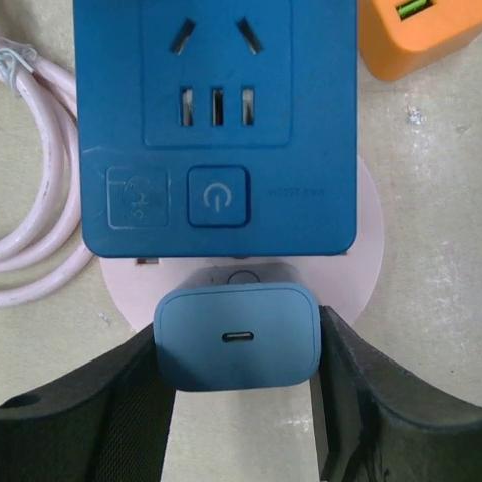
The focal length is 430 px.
1. Looking at the picture, is the light blue charger plug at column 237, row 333 down or up from the blue cube socket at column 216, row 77? Just say which.
Down
2. Assess: is the light blue charger plug narrow enough for a finger spread of 1 cm? Answer yes or no.
No
